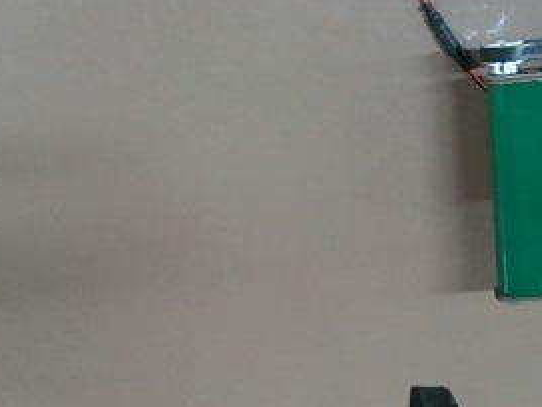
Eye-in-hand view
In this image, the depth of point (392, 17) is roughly fifty-seven centimetres.
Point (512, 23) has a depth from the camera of fifty-seven centimetres.
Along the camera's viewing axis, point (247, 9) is fifty-six centimetres out.
